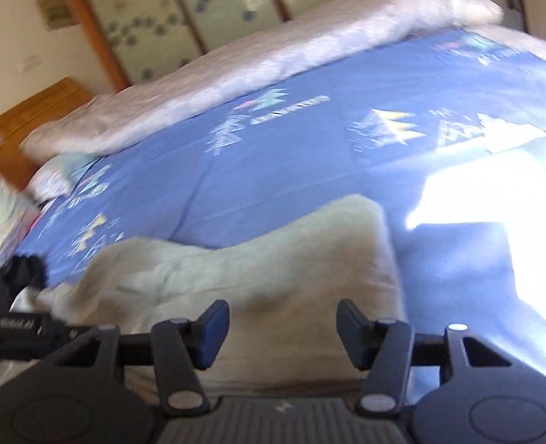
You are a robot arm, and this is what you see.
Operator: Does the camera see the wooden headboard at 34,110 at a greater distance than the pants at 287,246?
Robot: yes
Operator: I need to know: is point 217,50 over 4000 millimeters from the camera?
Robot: no
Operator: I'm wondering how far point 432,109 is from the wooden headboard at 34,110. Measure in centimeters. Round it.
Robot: 180 centimeters
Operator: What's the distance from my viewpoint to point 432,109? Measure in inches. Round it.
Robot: 17 inches
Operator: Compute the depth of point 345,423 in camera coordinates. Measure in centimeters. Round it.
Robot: 5 centimeters
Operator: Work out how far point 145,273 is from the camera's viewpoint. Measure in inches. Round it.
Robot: 12 inches
